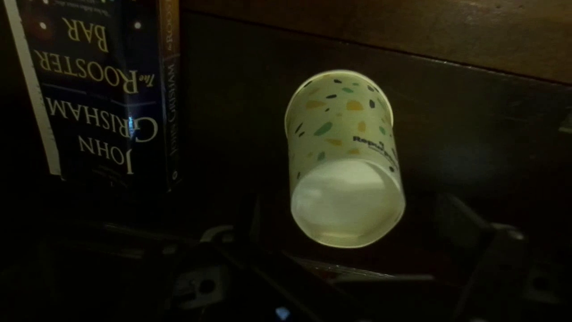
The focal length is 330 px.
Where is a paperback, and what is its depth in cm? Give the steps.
Location: (103, 89)
Opposite edges: (31, 102), (176, 102)
Size in pixels = 176 - 31 = 145 px
Physical size: about 11.2 cm
Depth = focal length * physical size / size in pixels = 330 * 11.2 / 145 = 25.5 cm
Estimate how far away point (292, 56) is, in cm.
25.2
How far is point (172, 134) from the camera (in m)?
0.286
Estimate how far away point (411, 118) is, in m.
0.269
